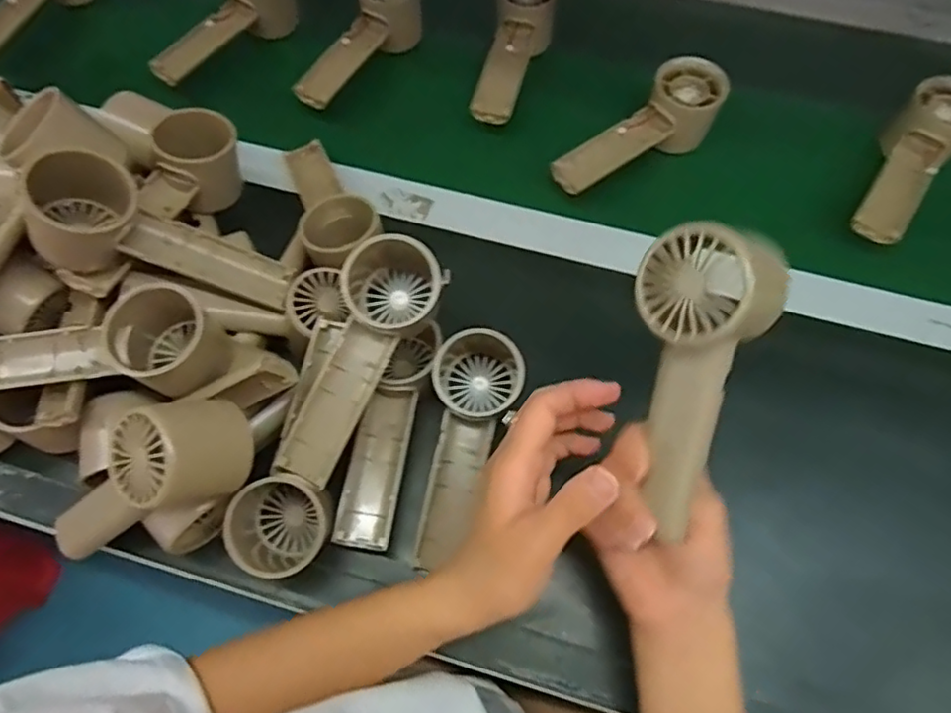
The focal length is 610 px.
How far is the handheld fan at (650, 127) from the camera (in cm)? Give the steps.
Endpoints: (570, 194), (716, 64)
Actual size ≈ 16.3 cm
Size in pixels = sqrt((716 - 570)^2 + (194 - 64)^2) = 195 px
Distance from the camera = focal length * actual size / size in pixels = 610 * 16.3 / 195 = 51.0 cm
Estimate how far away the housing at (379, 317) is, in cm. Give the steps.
Endpoints: (410, 237), (307, 482)
Actual size ≈ 16.9 cm
Size in pixels = sqrt((410 - 307)^2 + (482 - 237)^2) = 266 px
Distance from the camera = focal length * actual size / size in pixels = 610 * 16.9 / 266 = 38.8 cm
